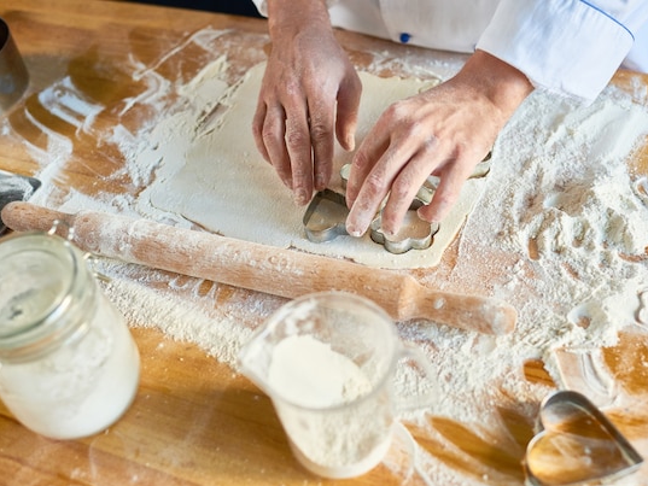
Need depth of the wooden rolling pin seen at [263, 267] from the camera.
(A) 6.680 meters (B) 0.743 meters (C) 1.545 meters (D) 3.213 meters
B

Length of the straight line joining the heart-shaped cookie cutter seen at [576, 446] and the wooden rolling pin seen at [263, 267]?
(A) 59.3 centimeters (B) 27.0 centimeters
B

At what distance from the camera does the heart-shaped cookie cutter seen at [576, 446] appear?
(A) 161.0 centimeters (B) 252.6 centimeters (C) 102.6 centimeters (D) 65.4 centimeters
D

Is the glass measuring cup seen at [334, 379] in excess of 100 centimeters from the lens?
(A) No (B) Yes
A

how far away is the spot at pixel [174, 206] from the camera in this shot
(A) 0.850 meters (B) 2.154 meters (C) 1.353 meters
A

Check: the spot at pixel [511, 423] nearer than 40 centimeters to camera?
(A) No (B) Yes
A

